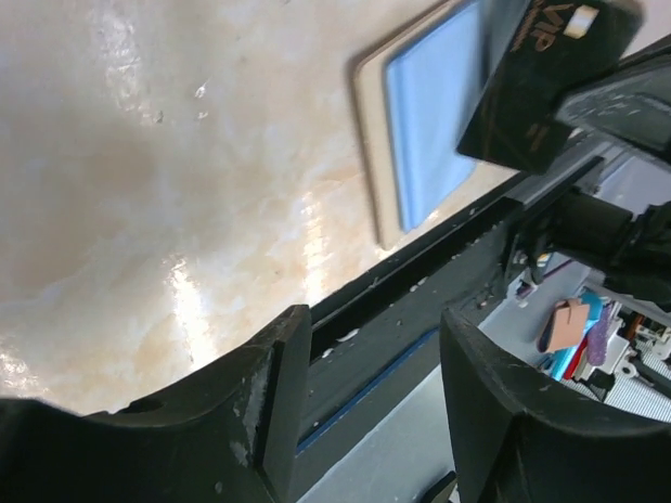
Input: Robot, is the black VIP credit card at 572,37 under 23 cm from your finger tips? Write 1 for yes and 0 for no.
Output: 1
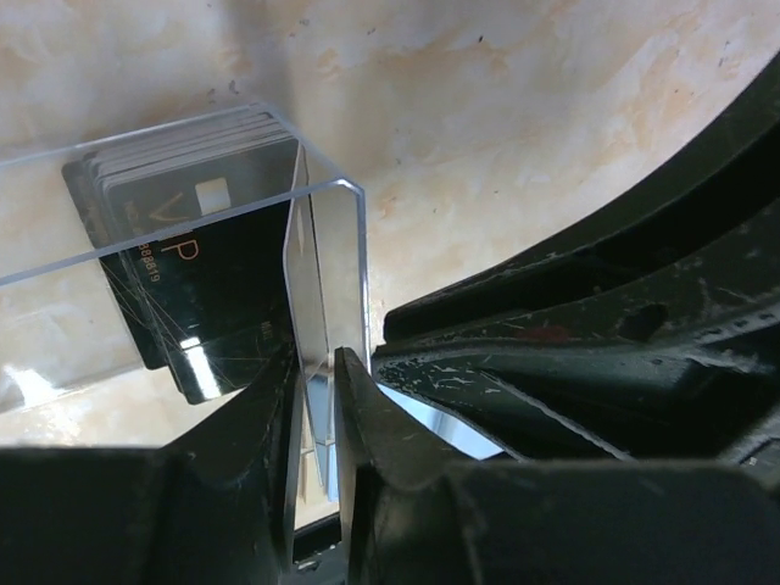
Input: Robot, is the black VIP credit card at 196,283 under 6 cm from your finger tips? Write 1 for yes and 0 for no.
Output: 1
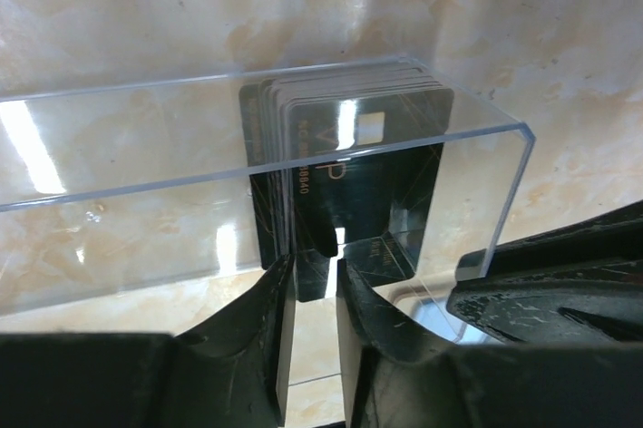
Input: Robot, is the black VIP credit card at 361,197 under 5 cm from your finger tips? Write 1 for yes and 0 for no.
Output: 1
